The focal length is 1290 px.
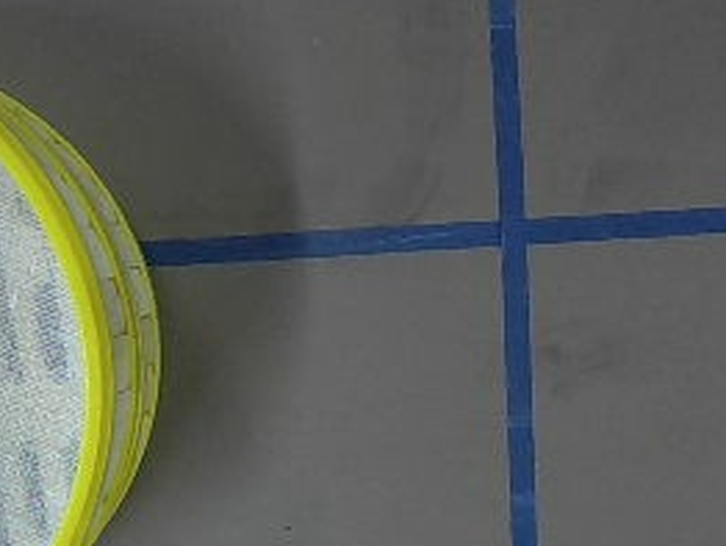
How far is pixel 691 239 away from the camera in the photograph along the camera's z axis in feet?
1.628

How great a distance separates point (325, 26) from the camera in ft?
1.603

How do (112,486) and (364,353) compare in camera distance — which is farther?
(364,353)

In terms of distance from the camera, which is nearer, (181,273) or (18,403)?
(18,403)

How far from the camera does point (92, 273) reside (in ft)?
1.209

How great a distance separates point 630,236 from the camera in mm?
496

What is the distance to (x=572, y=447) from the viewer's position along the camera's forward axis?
497 mm

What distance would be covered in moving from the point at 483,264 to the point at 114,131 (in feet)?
0.483

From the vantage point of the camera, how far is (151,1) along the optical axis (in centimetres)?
48.5

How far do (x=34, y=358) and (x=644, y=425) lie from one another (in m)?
0.236

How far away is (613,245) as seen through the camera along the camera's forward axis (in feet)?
1.625

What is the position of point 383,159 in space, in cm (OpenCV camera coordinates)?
(0.8, -4.2, 49.1)

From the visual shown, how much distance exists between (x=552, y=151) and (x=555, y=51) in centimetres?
3.7

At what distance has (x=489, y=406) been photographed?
0.495m

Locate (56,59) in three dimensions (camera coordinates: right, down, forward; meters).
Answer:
(-0.114, -0.079, 0.485)

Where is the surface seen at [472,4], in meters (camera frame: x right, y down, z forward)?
(0.041, -0.099, 0.491)

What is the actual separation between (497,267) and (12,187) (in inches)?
7.41

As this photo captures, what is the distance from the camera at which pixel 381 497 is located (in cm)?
49.4

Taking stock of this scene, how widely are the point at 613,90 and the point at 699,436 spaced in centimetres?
13.7

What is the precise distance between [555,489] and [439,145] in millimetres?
140

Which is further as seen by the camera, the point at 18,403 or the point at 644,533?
the point at 644,533
